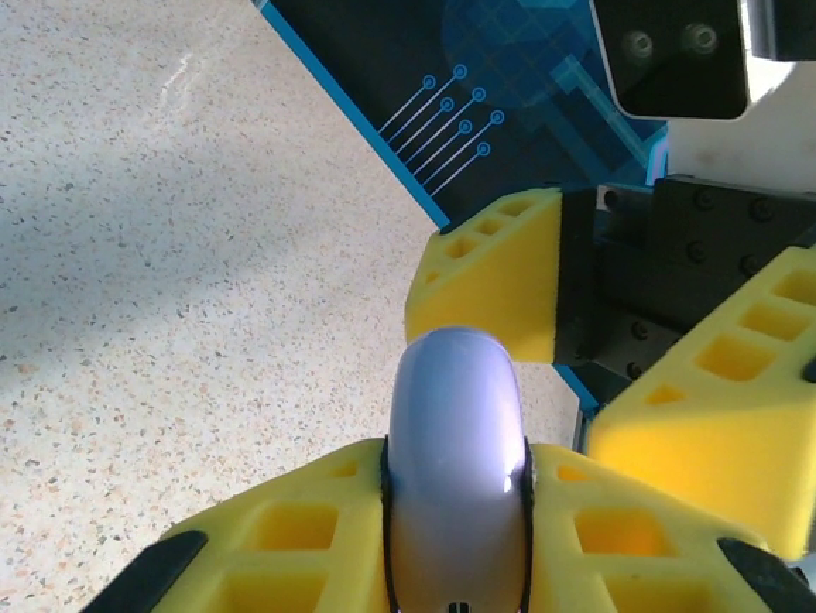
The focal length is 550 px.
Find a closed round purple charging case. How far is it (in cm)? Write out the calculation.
Location: (460, 451)
Edge pixels: (381, 470), (531, 470)
Size in the image = 531 - 381 = 150 px
Real size ≈ 2.1 cm
Distance = focal length * real size / size in the image = 550 * 2.1 / 150 = 7.7 cm
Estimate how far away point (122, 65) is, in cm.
41.3
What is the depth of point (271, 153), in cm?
49.7
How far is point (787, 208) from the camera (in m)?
0.132
